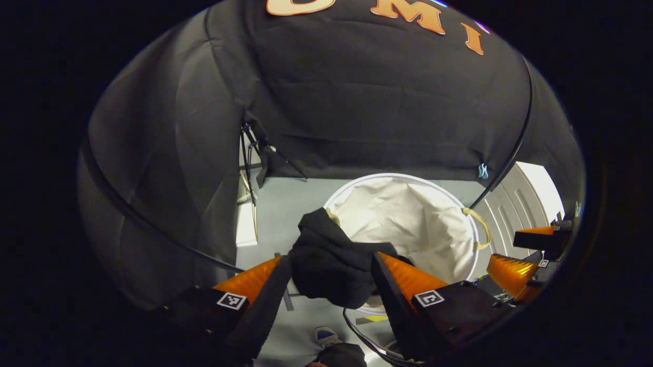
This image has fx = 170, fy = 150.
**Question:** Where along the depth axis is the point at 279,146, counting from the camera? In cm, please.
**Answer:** 87.6 centimeters.

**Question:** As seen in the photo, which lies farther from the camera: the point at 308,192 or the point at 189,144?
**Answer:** The point at 308,192.

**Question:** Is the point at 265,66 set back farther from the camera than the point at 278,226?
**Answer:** Nope.

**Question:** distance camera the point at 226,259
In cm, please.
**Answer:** 68.8 centimeters.

